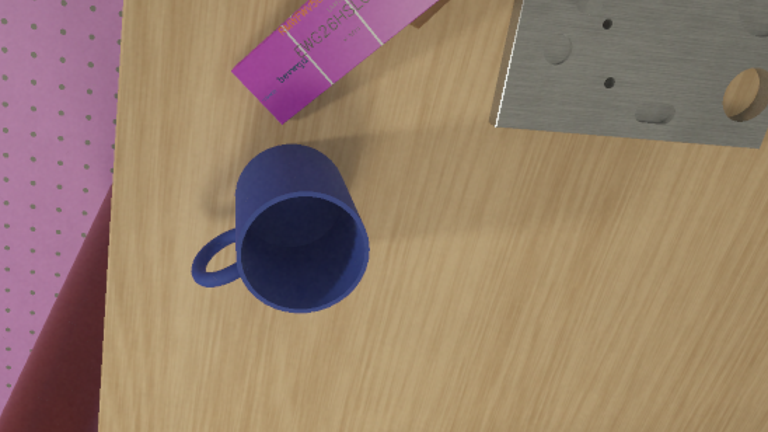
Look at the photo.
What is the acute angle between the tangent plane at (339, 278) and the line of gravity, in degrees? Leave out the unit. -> 0
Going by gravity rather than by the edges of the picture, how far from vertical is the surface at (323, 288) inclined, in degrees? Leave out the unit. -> 0
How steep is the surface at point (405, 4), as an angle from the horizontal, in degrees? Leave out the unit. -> 20
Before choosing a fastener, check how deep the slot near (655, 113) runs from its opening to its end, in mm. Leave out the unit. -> 7
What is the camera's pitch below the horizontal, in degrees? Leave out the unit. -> 65
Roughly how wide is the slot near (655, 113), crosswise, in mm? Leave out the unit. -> 15
